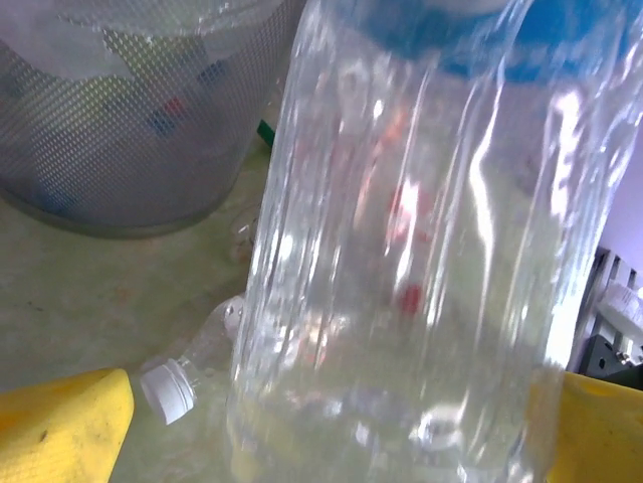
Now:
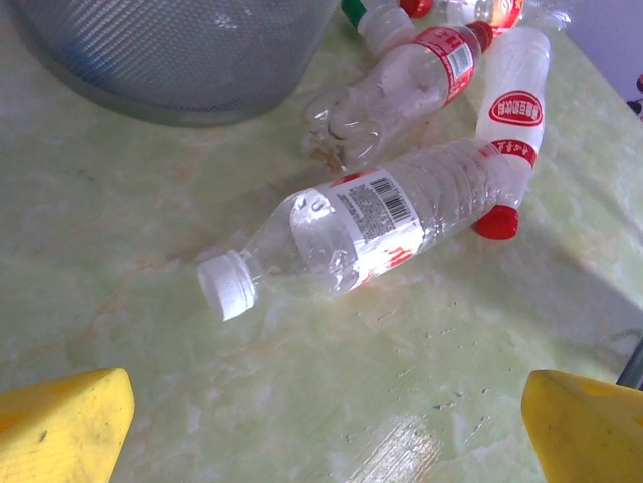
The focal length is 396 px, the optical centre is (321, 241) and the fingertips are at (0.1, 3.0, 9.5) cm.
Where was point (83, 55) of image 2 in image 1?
[45, 196]
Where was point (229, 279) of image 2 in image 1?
[169, 386]
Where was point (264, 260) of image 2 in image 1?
[201, 363]
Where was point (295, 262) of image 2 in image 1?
[229, 361]
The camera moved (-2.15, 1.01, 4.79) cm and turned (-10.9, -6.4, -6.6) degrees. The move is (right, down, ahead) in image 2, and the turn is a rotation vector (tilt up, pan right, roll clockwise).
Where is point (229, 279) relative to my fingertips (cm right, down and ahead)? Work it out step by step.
Match in image 1: (169, 386)
Lens distortion: small, but the parallax is too slight for a reliable depth
Depth ≈ 19.2 cm
Right of the camera = (x − centre x) × depth / focal length = (229 − 321) × 19.2 / 396 = -4.5 cm
Down from the camera = (y − centre y) × depth / focal length = (279 − 241) × 19.2 / 396 = 1.8 cm
Offset = (right, down, depth) − fingertips = (-4.5, 1.8, 19.2) − (0.1, 3.0, 9.5) = (-4.6, -1.2, 9.7) cm
Would the fingertips close on that exact spot? no
